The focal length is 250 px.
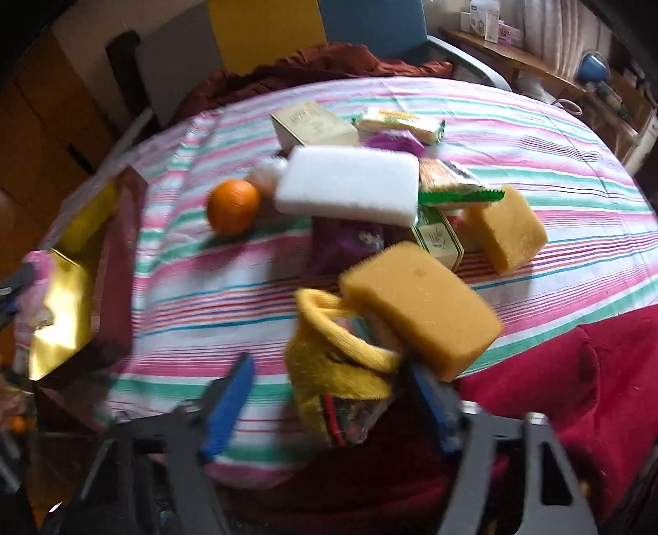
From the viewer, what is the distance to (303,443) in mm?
144

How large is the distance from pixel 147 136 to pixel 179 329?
1.074m

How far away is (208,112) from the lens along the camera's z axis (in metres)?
0.379

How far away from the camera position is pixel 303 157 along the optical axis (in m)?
0.174

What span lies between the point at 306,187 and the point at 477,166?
201mm

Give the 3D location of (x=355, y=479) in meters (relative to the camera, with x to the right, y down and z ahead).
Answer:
(0.017, 0.113, 0.119)

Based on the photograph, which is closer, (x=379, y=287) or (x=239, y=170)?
(x=379, y=287)

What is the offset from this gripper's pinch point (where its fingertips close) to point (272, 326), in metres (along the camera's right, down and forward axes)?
(-0.041, -0.009, 0.051)

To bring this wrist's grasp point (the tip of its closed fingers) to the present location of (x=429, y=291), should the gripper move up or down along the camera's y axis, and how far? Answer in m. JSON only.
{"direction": "up", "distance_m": 0.035}

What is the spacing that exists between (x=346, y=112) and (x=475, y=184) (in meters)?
0.238

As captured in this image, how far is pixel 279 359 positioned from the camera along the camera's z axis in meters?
0.169

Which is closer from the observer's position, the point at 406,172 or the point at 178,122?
the point at 406,172

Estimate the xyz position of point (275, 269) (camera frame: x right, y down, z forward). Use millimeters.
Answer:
(-41, -15, 199)

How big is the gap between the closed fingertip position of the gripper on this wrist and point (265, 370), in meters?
0.062

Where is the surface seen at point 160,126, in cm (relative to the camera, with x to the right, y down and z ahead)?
(-73.0, -71.1, 75.6)

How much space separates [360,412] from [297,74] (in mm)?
590

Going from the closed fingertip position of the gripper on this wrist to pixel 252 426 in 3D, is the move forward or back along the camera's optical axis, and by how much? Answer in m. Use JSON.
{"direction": "forward", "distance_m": 0.022}

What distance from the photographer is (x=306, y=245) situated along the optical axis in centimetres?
20.4

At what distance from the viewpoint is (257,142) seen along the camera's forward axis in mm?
285

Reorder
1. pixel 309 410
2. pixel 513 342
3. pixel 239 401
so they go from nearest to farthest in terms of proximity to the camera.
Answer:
pixel 239 401 < pixel 309 410 < pixel 513 342

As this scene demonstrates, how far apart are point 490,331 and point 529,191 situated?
0.719ft

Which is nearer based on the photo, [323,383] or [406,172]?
[323,383]

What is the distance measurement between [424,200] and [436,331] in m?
0.092

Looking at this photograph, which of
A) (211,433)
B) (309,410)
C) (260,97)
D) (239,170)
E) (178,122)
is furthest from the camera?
(178,122)

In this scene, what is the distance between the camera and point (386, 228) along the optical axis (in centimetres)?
17.1

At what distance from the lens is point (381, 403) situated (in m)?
0.106

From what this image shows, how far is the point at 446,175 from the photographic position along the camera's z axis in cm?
15.9
